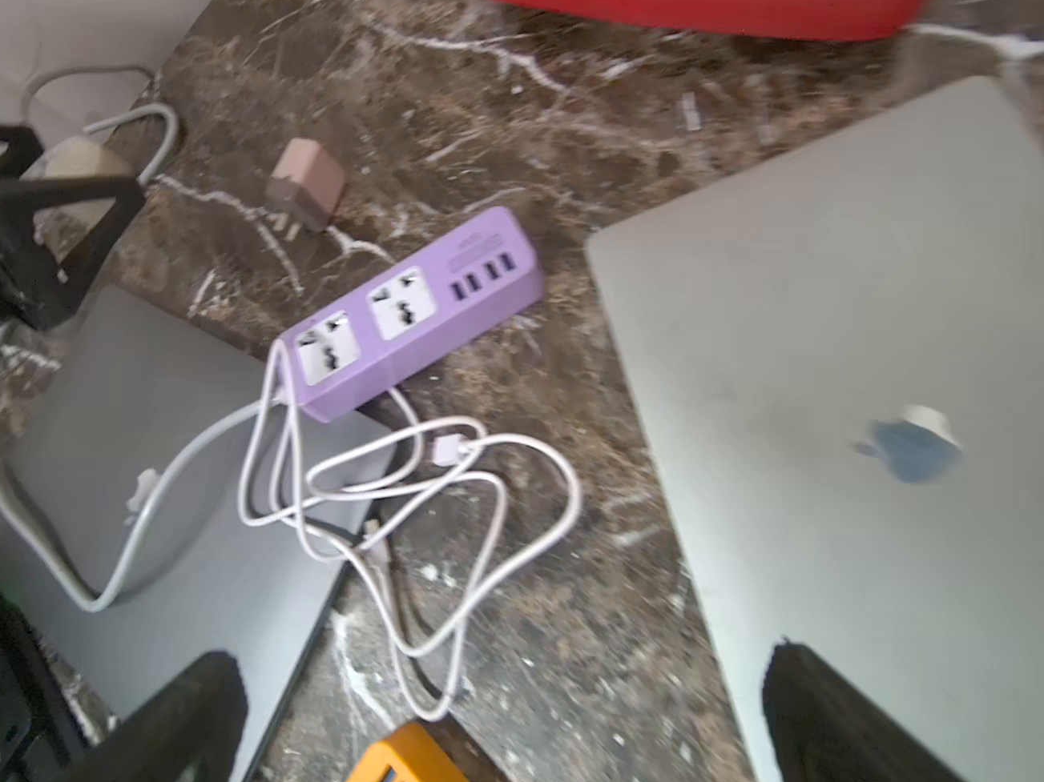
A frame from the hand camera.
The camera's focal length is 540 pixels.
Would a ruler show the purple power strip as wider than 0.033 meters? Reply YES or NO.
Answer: YES.
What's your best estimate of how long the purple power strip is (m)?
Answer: 0.154
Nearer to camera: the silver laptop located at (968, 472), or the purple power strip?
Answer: silver laptop
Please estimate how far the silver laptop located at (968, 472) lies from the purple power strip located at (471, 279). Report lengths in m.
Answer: 0.243
